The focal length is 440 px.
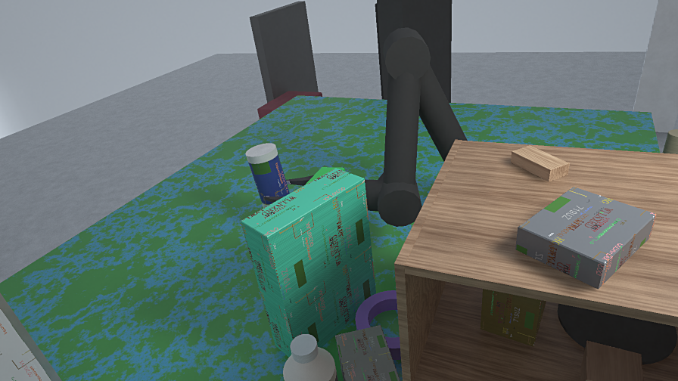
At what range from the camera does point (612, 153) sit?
1.443 ft

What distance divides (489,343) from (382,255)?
38.8cm

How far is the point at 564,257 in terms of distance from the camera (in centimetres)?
29.7

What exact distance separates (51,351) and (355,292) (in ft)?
1.650

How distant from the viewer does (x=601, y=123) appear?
3.894 feet

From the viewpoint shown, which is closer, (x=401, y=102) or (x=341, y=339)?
(x=341, y=339)

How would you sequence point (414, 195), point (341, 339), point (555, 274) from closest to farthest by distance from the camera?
point (555, 274)
point (341, 339)
point (414, 195)

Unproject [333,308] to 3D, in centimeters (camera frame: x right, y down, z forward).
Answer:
(-0.8, 17.2, 63.7)

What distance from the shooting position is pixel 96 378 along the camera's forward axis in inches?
25.43

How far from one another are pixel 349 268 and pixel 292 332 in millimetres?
122

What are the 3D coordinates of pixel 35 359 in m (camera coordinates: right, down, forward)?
(-0.402, 0.224, 0.575)

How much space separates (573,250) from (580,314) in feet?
0.659

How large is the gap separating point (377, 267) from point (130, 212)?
2.140 ft

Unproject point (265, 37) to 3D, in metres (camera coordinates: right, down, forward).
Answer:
(-0.459, -0.963, 2.736)

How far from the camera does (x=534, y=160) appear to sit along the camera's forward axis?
0.419 m

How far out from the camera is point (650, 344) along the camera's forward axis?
1.336 feet

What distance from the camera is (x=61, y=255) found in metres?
0.940

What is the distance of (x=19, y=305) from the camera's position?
0.812 m

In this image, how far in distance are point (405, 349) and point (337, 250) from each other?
0.790ft

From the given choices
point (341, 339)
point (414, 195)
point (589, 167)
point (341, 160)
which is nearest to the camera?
point (589, 167)

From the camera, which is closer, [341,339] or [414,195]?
[341,339]

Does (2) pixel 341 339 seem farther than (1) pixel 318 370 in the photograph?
Yes

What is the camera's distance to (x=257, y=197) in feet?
3.473
